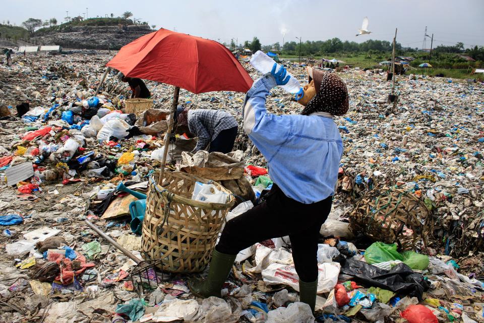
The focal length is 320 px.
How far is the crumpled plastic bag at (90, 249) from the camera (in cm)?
271.3
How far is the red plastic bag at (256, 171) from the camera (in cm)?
475.4
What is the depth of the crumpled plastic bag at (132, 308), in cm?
195.6
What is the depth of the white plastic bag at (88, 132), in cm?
608.6
